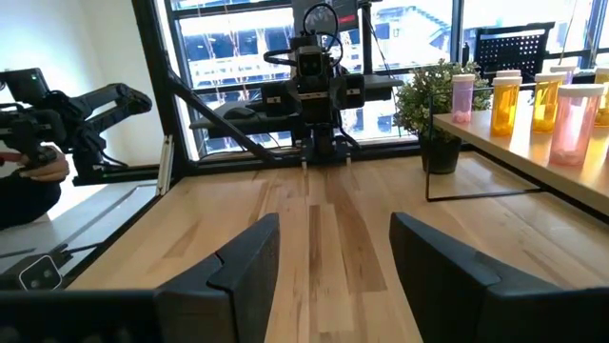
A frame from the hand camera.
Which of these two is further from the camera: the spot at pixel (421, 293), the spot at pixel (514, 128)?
the spot at pixel (514, 128)
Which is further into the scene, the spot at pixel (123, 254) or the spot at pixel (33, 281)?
the spot at pixel (123, 254)
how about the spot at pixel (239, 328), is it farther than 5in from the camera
no
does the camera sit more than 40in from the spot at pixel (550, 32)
yes
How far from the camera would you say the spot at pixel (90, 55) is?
around 85.4in
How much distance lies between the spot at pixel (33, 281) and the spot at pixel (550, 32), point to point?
around 109.2in
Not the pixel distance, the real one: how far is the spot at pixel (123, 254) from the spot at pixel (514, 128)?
around 22.0in
